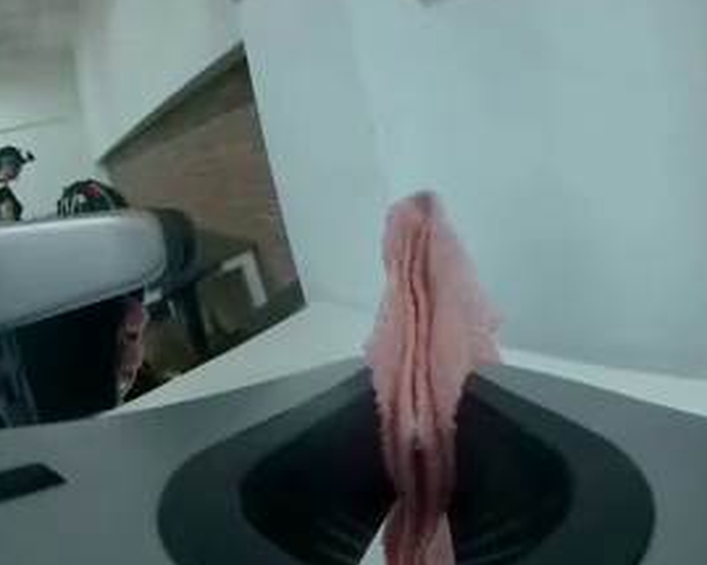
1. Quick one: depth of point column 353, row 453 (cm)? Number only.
9.6
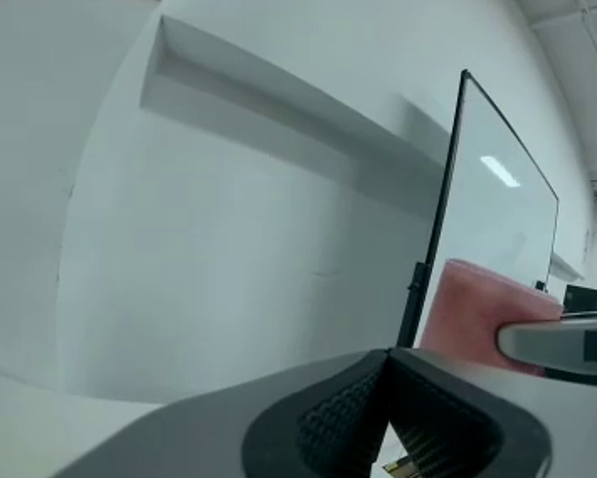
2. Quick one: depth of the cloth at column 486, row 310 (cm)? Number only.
14.0
